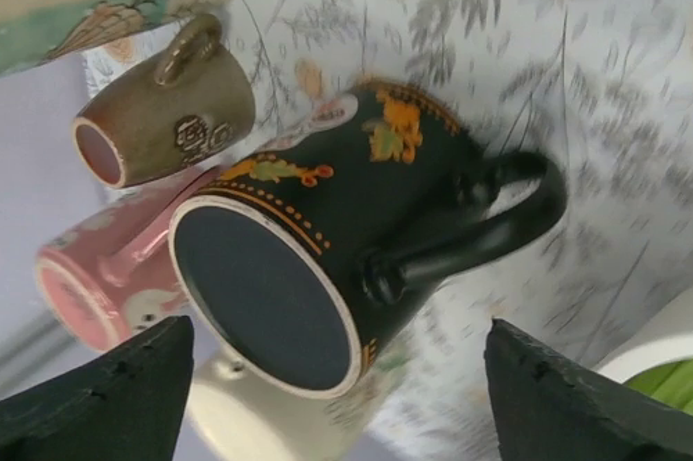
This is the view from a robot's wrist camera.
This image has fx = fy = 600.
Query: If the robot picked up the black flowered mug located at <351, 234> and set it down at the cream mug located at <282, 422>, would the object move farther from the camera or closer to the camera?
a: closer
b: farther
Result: b: farther
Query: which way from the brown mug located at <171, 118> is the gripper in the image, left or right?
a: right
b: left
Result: a: right
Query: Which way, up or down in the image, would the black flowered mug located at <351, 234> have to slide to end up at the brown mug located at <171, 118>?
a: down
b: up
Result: b: up
